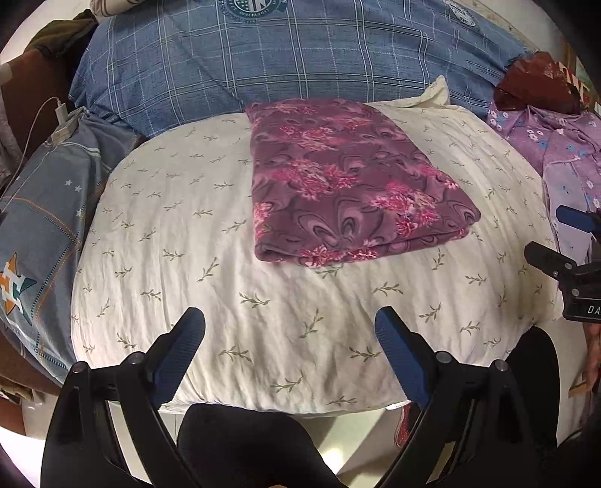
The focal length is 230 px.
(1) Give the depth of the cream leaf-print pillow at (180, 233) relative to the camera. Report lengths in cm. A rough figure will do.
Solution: 24 centimeters.
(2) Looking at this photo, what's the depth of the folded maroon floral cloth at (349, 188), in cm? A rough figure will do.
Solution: 21 centimeters.
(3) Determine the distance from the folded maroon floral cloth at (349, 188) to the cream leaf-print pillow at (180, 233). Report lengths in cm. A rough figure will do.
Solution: 19 centimeters.
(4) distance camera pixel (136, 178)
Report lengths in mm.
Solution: 335 millimeters.
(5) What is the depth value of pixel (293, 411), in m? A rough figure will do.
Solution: 0.15 meters.
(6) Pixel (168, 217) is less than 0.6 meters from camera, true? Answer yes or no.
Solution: Yes.
